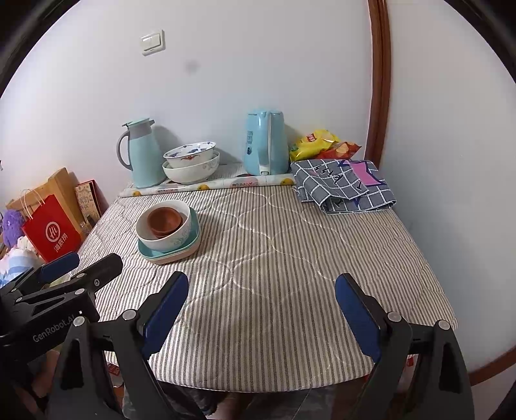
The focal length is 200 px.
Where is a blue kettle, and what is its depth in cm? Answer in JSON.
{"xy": [266, 155], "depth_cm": 51.8}
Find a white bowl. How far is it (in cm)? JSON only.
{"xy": [173, 241], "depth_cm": 33.6}
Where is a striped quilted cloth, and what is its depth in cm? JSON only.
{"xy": [260, 322], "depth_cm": 27.2}
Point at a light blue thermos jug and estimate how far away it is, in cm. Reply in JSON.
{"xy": [145, 156], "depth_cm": 56.1}
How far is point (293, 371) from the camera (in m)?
0.210
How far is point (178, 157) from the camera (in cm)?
52.4
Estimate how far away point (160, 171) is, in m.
0.627
